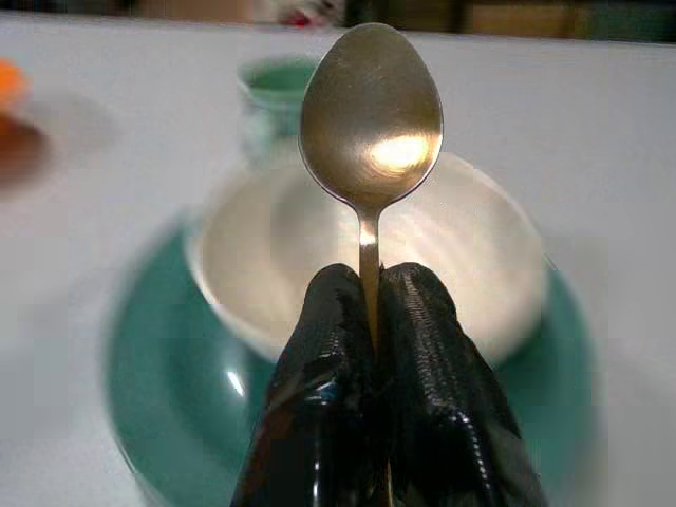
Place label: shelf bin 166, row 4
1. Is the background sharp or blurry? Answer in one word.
Blurry
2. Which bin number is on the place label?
Bin 166
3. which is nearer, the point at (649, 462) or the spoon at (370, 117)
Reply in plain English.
Closer: the spoon at (370, 117)
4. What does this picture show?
Two black gripper fingers hold a metal spoon upright in front of a white bowl on a green plate, with a green cup behind on a pale surface.
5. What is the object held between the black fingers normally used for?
It is used for eating, stirring or scooping food.
